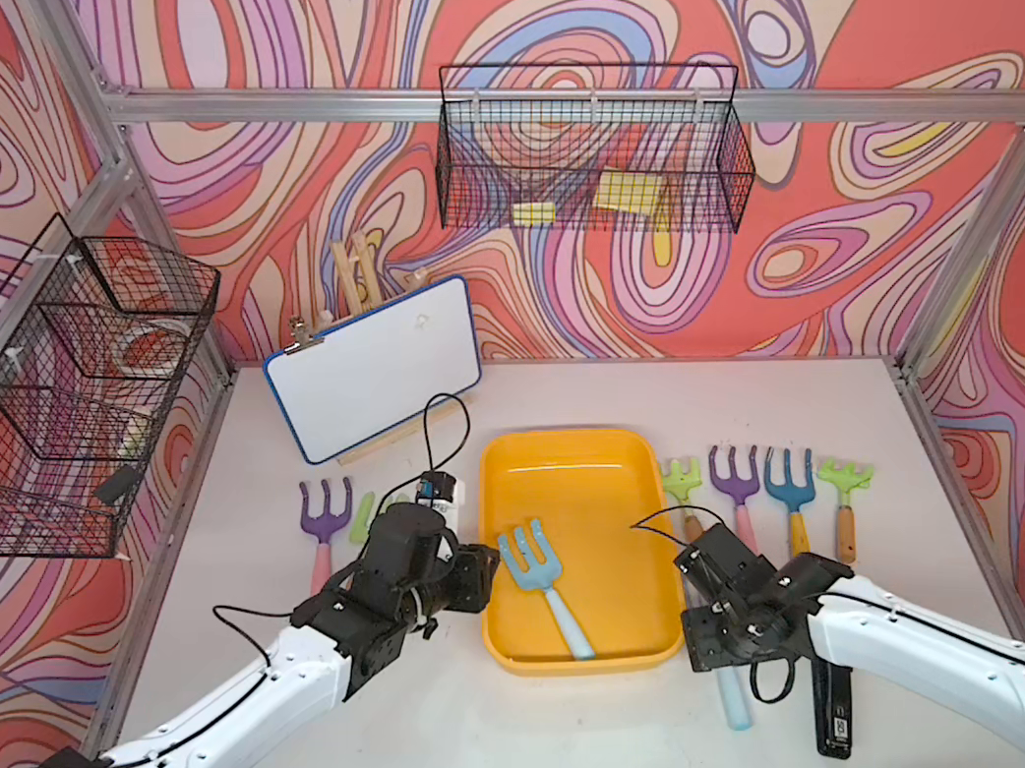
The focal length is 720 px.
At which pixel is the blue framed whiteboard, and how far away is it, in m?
(349, 384), 0.933 m
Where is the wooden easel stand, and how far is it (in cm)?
(355, 282), 92.8 cm
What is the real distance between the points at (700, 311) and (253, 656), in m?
0.90
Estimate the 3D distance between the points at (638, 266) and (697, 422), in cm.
26.1
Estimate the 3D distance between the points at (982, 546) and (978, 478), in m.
0.10
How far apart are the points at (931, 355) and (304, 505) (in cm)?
104.6
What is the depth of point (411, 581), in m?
0.66
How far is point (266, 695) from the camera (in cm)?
51.9
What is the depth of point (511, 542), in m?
0.99
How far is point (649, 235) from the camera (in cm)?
109.1
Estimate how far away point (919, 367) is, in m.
1.25
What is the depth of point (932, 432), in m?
1.19
